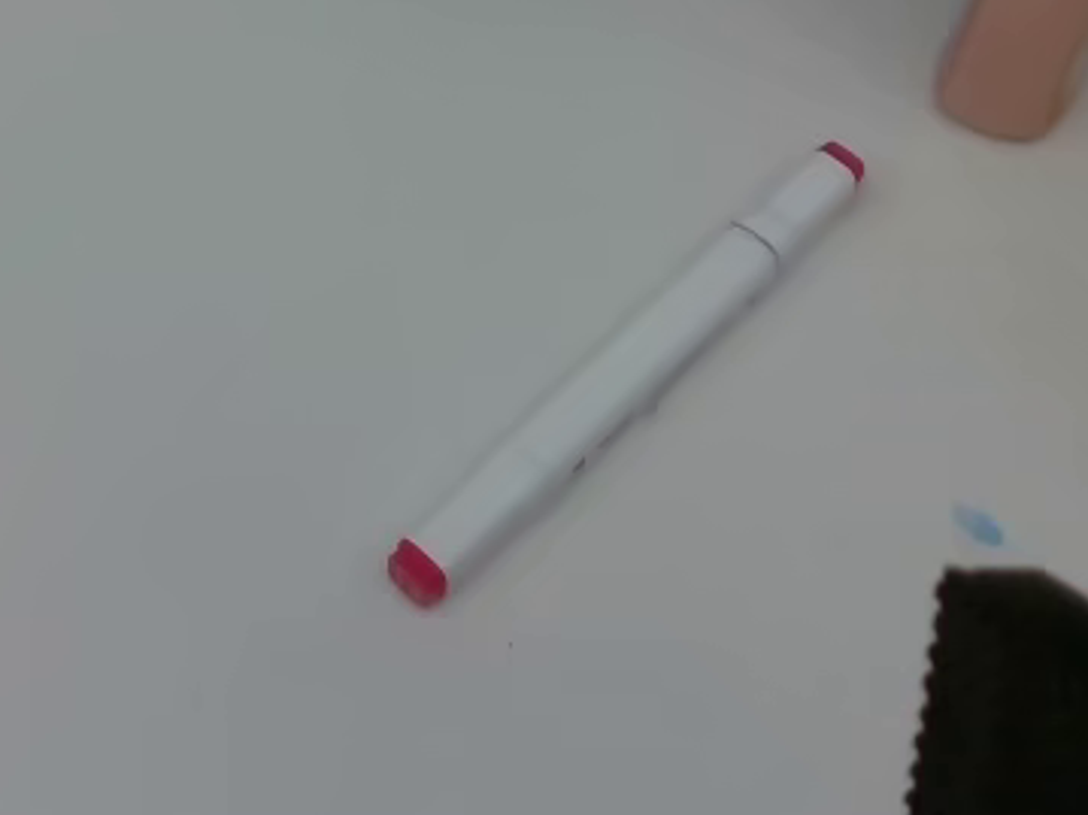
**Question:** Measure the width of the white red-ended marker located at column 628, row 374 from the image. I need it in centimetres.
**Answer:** 1.5 cm.

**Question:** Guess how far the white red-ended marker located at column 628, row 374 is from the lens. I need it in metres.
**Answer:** 0.383 m.

